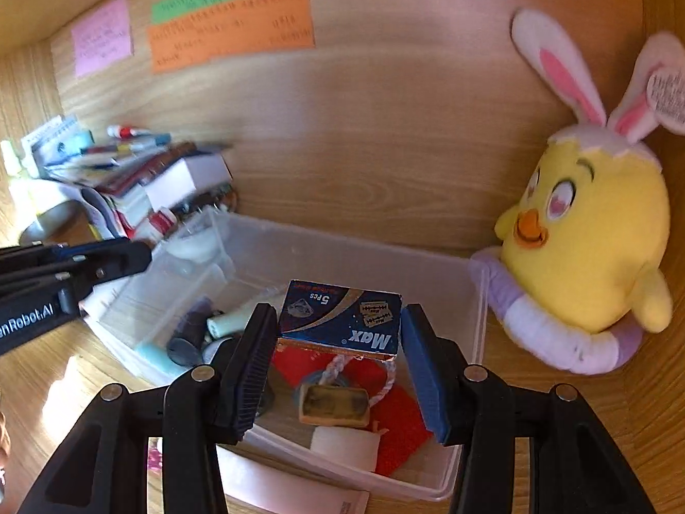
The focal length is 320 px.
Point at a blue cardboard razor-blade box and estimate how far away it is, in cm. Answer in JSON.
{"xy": [335, 319], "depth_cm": 11.8}
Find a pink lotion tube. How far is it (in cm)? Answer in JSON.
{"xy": [297, 498], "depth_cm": 15.0}
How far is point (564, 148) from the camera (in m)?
0.17
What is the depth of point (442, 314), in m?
0.25
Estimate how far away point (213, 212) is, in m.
0.29
